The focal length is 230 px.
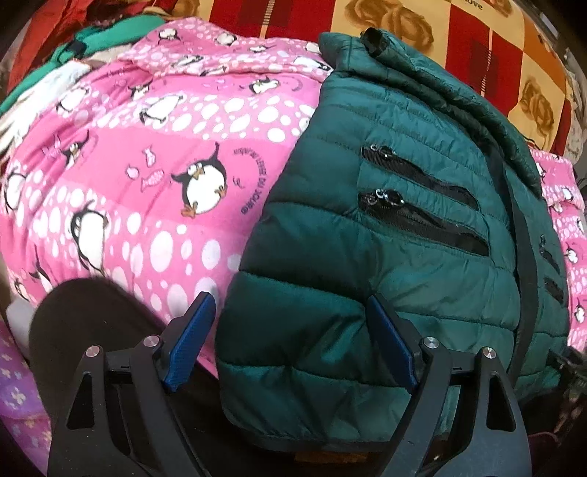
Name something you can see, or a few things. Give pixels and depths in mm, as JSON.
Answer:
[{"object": "pink penguin-print blanket", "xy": [154, 191], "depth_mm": 142}, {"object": "dark green quilted puffer jacket", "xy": [403, 228], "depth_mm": 119}]

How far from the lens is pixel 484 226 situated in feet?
0.421

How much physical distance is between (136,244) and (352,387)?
0.523 feet

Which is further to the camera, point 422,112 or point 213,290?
point 422,112

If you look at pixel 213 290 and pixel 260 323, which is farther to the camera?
pixel 213 290

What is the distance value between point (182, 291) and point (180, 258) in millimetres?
21

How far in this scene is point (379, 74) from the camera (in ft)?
0.636

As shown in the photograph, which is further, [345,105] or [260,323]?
[345,105]

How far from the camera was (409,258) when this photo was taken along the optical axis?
0.370ft

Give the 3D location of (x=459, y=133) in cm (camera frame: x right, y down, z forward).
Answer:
(20.0, -12.8, 19.2)

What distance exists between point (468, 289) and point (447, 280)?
0.020 m

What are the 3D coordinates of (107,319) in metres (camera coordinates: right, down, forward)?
(-0.111, 0.048, 0.098)

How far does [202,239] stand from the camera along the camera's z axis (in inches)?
5.17

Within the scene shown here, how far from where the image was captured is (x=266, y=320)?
9.7cm

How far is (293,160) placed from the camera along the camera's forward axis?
128 mm

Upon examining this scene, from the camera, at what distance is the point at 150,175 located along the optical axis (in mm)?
145

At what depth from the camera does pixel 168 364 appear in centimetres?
6.1

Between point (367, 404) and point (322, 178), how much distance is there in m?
0.123
